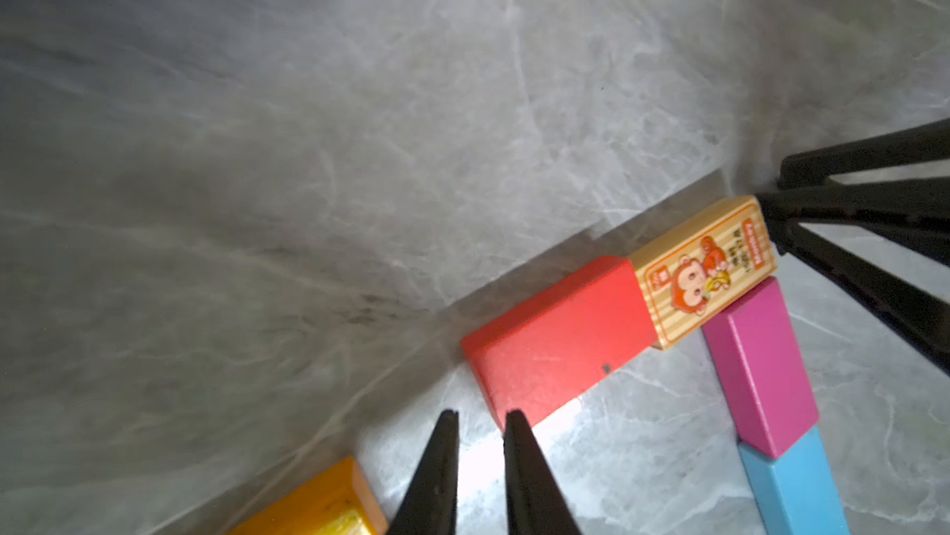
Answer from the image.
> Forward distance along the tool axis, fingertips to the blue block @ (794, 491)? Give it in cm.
2.1cm.
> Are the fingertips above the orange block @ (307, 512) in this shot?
Yes.
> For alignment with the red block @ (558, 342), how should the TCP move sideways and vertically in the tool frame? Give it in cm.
Right 2.4cm; up 0.8cm.
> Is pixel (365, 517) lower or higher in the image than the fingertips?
Lower.
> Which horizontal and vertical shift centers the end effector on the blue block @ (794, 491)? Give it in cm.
Right 12.5cm; down 6.3cm.
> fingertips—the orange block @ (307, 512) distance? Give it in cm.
4.8cm.
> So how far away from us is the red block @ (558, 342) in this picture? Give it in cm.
11.2cm.
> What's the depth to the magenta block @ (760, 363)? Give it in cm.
13.5cm.
